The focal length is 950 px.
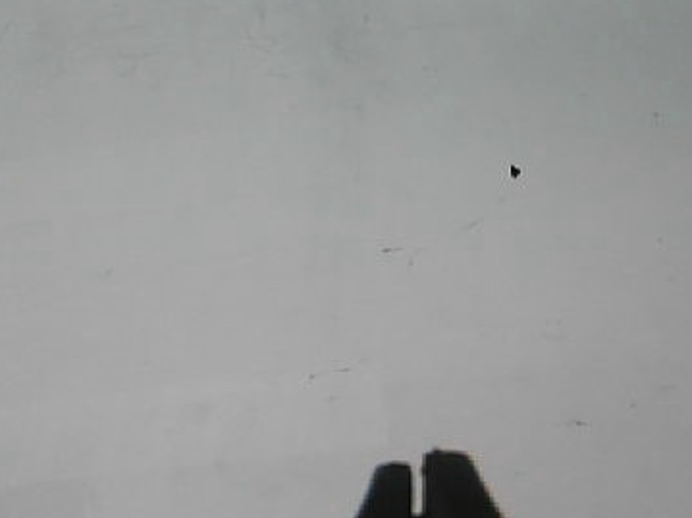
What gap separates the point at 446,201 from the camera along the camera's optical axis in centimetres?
36.4

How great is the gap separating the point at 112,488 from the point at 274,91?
0.167m

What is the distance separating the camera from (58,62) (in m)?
0.413

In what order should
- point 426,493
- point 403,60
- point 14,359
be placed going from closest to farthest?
1. point 426,493
2. point 14,359
3. point 403,60

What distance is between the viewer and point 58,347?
36.2cm

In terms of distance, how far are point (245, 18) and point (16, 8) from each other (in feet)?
0.332

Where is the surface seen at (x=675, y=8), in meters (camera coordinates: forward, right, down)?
(0.384, 0.135, -0.103)

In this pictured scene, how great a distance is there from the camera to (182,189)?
38.2 centimetres

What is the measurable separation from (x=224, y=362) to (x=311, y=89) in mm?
119

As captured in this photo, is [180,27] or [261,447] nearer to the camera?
[261,447]

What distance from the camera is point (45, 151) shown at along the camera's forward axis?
0.397 m

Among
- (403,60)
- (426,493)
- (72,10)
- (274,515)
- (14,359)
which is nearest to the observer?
(426,493)

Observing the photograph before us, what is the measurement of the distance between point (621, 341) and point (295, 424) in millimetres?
120

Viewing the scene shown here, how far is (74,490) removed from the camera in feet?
1.115

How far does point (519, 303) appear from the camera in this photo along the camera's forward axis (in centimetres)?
34.4

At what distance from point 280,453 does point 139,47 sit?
18.6 centimetres

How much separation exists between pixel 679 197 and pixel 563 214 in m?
0.044

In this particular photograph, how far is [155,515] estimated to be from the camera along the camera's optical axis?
0.332 metres

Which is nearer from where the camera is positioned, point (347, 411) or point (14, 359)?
point (347, 411)

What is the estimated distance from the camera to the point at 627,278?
0.342 m

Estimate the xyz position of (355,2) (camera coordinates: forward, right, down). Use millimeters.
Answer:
(406, 4, -109)

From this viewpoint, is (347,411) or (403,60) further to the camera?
(403,60)

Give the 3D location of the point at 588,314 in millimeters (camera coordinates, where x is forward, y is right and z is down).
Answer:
(339, 88, 20)
